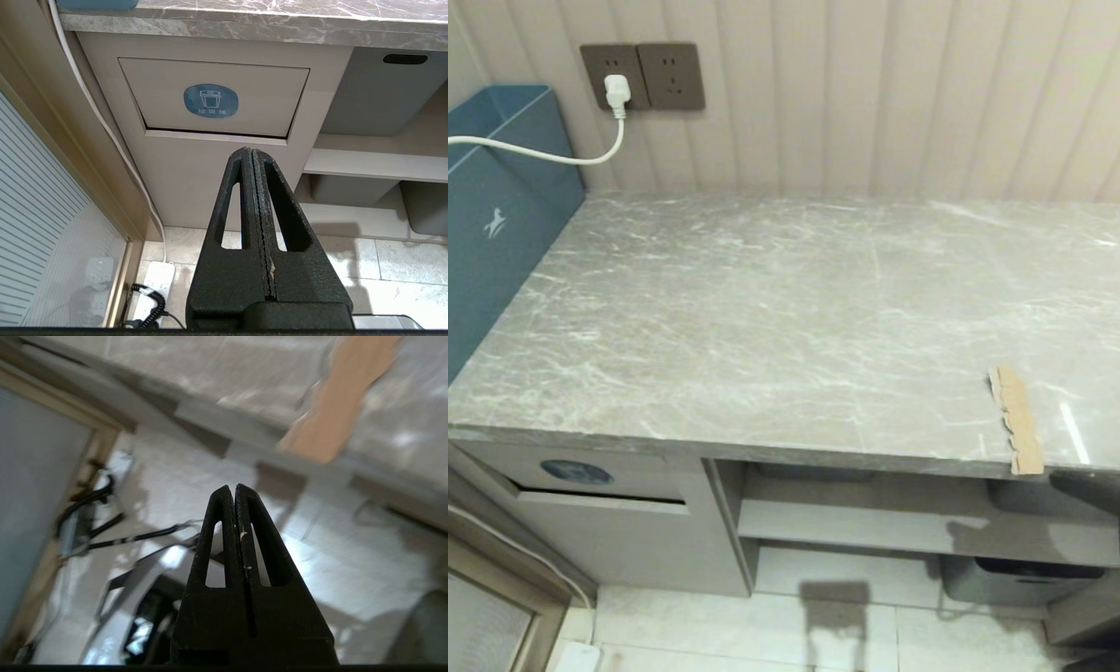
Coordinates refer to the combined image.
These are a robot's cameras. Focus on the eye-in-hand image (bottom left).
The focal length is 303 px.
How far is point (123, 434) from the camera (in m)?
1.254
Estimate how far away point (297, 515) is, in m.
1.002
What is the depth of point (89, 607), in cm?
127.3
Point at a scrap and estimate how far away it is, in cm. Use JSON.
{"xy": [342, 402], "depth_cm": 16.1}
